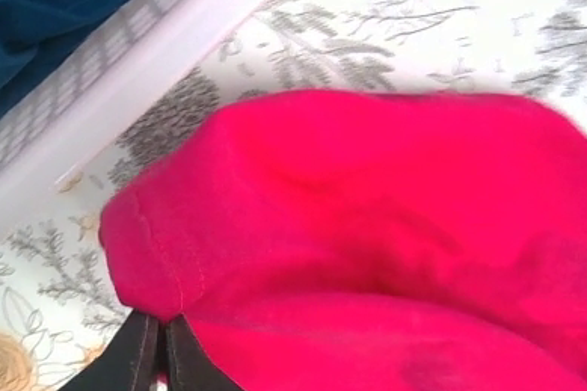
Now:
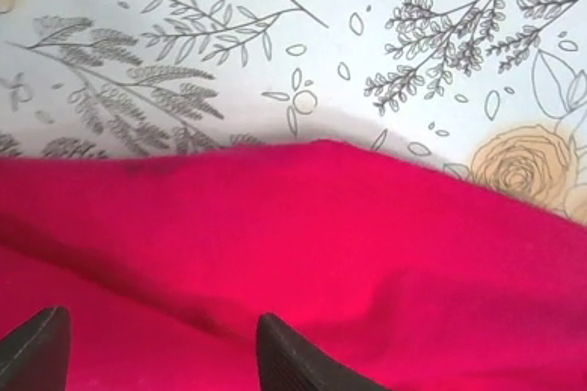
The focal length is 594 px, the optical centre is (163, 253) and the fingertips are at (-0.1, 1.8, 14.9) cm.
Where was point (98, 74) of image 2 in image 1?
[298, 40]
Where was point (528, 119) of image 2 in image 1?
out of view
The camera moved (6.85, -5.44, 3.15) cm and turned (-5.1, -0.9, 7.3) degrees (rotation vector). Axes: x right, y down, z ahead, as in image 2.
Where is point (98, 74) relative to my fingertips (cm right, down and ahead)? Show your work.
In image 1: (298, 40)
Lens distortion: small
With the camera's turn undone = (298, 40) rotated by (5.1, 0.9, -7.3) degrees = (280, -40)
Disparity in x = 280 − 98 = 182 px
Pixels from centre = 280 − 163 = 117 px
Depth = (focal length × move right − pixels from centre × move ahead) / disparity = (594 × 6.85 − 117 × 3.15) / 182 = (4068.9 − 368.55) / 182 = 3700.35 / 182 = 20.3 cm
Right of the camera = (x − centre x) × depth / focal length = (98 − 163) × 20.3 / 594 = -2.2 cm
Down from the camera = (y − centre y) × depth / focal length = (74 − 253) × 20.3 / 594 = -6.1 cm
Offset = (right, down, depth) − fingertips = (-2.2, -6.1, 20.3) − (-0.1, 1.8, 14.9) = (-2.1, -7.9, 5.4) cm
Between the fingers? no
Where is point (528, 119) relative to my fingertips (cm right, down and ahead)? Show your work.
In image 1: out of view, so can't triangulate
Estimated depth ≈ 20.5 cm
Right of the camera ≈ 12.8 cm
Down from the camera ≈ -4.7 cm
Offset = (right, down, depth) − fingertips = (12.8, -4.7, 20.5) − (-0.1, 1.8, 14.9) = (12.9, -6.5, 5.6) cm
Between the fingers? no
